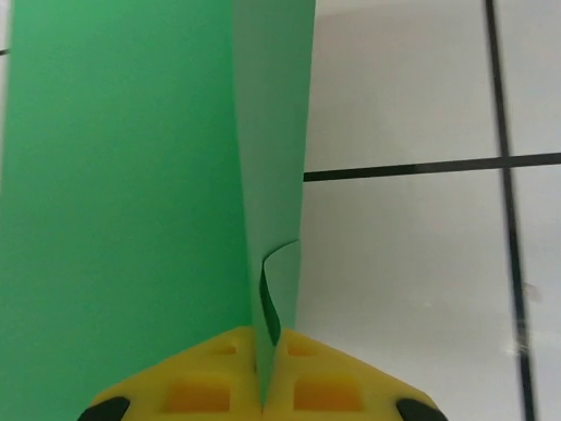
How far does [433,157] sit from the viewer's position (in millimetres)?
163

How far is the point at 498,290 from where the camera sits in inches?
5.83

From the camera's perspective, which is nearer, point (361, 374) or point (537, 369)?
point (361, 374)

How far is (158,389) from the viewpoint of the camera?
67 millimetres

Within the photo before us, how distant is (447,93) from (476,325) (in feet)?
0.277

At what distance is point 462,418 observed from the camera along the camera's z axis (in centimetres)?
14.6

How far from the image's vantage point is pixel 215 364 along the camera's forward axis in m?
0.075

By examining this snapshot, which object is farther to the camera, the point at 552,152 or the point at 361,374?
the point at 552,152

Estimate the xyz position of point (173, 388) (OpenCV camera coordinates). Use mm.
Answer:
(-17, 29, 70)

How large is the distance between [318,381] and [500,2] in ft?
0.525

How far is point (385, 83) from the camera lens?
0.572ft

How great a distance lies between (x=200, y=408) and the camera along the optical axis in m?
0.075

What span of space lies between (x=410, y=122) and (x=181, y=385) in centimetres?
13.3

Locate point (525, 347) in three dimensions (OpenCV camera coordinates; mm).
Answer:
(78, 44, 143)

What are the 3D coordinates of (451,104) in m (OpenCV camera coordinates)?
(0.064, -0.040, 0.164)

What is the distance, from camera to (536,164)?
151mm

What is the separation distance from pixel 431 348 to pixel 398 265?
0.030 m

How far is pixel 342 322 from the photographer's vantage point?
0.164m

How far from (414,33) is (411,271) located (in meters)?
0.095

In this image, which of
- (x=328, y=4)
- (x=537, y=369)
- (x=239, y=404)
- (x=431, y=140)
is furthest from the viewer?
(x=328, y=4)

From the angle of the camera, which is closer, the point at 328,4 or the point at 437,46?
the point at 437,46

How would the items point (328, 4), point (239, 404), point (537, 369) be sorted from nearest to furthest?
point (239, 404), point (537, 369), point (328, 4)

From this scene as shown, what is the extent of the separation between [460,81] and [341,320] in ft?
0.330
